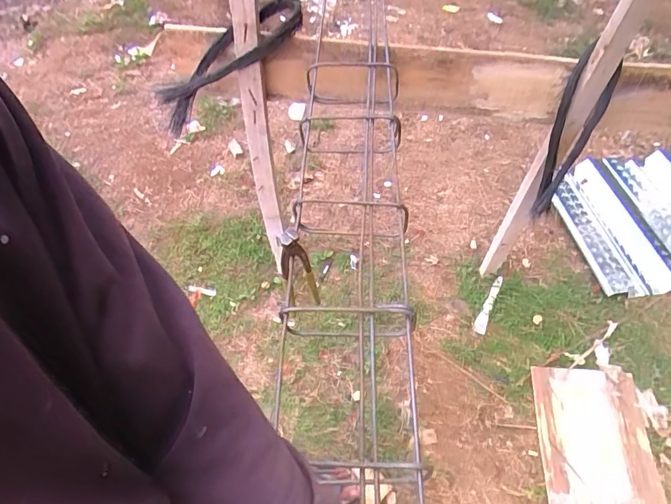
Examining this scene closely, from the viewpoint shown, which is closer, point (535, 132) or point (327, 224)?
point (327, 224)

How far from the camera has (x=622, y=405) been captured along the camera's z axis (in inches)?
50.68

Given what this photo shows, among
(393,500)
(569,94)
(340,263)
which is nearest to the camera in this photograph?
(569,94)

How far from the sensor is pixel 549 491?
1.180 meters

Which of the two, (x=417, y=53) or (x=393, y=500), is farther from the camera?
(x=393, y=500)

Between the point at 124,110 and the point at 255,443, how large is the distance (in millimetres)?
2154

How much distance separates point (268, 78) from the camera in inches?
42.70

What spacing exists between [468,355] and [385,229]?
0.544 metres

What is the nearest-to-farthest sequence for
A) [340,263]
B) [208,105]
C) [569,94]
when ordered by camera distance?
[569,94], [340,263], [208,105]

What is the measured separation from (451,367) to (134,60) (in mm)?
2163

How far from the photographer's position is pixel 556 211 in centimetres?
159.3

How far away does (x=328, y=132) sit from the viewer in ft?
6.607

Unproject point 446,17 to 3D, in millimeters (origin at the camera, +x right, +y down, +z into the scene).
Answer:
(628, -1325, 2471)

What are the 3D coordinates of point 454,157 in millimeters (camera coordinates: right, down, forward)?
(527, -417, 1946)

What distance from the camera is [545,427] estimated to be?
1278 mm

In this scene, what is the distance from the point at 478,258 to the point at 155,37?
206.9cm

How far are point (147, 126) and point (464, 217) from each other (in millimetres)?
1450

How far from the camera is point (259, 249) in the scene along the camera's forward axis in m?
1.650

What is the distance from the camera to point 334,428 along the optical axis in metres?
1.299

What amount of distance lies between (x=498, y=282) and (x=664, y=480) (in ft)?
2.293

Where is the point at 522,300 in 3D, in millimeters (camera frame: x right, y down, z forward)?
(640, 164, 1502)

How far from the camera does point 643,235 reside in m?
1.645

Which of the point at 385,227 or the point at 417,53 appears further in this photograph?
the point at 385,227
